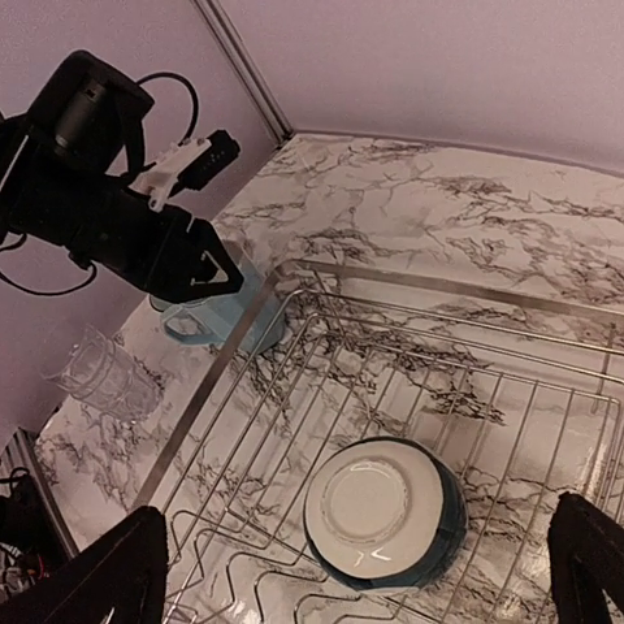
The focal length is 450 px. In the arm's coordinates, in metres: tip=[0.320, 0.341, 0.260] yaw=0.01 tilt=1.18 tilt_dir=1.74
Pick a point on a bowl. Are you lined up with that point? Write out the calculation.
Bowl: at (385, 520)
Where the gripper would land if lowered straight down: (479, 585)
Gap right in the picture ≈ -0.042 m
Gap up in the picture ≈ 0.039 m
Picture right, in the arm's axes = (cos(yaw), sin(yaw)) = (cos(0.01), sin(0.01)) = (1.000, 0.010)
Picture up, in the arm's axes = (-sin(yaw), cos(yaw)) = (-0.010, 1.000)
Move = gap right × picture right + gap up × picture up = -0.042 × (1.000, 0.010) + 0.039 × (-0.010, 1.000) = (-0.042, 0.039) m
Goal = tip + move = (0.320, 0.341) + (-0.042, 0.039) = (0.278, 0.380) m
Length of the move = √((-0.042)² + 0.039²) = 0.057 m
Lined up (within 0.02 m)? 0.057 ≥ 0.02, so no
